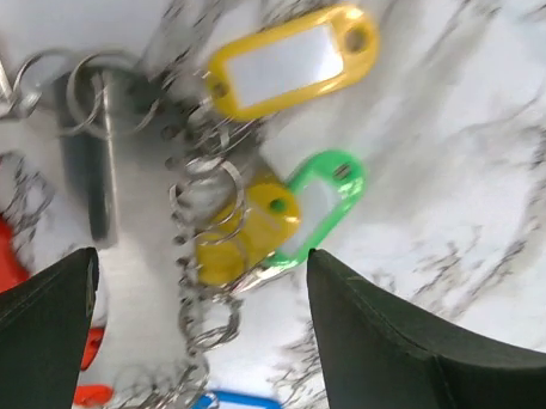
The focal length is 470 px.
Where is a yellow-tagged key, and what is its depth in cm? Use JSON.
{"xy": [267, 72], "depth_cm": 12.9}
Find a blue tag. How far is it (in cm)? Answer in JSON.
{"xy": [219, 407], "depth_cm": 22.8}
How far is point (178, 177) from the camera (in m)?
0.152
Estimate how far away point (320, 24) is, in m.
0.126
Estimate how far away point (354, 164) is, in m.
0.155
